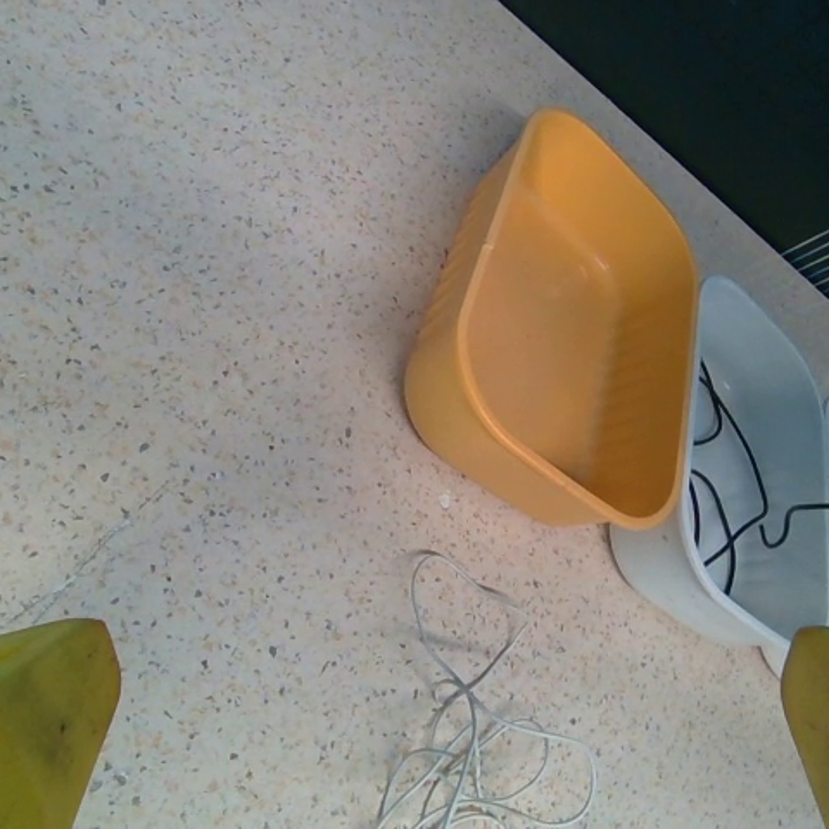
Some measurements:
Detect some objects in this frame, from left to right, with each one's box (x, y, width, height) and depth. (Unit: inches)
1. white cable: [377, 551, 221, 278], 11.8 in
2. orange plastic bin: [406, 111, 292, 417], 17.0 in

